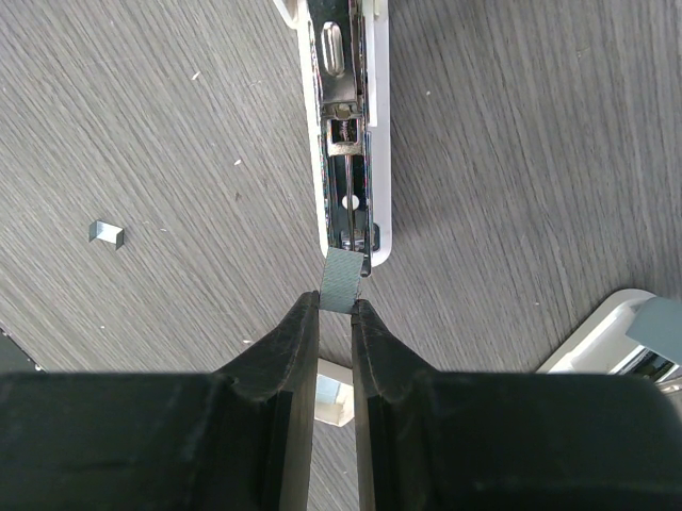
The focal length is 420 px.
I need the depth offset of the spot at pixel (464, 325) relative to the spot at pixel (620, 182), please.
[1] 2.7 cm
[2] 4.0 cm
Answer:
[2]
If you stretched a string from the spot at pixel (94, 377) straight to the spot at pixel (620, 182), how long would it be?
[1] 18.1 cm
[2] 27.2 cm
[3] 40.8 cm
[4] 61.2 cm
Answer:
[1]
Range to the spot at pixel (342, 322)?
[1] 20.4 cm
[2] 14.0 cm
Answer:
[1]
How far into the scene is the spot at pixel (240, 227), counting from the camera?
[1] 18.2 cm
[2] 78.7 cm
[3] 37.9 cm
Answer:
[1]
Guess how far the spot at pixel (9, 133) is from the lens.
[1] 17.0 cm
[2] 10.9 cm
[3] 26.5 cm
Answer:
[1]
